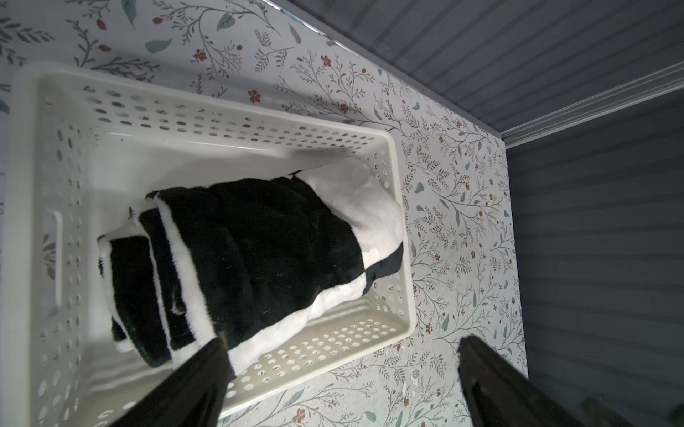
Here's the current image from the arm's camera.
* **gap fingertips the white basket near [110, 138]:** 29.3 cm
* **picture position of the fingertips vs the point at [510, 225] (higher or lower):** lower
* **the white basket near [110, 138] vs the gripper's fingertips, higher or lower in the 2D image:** higher
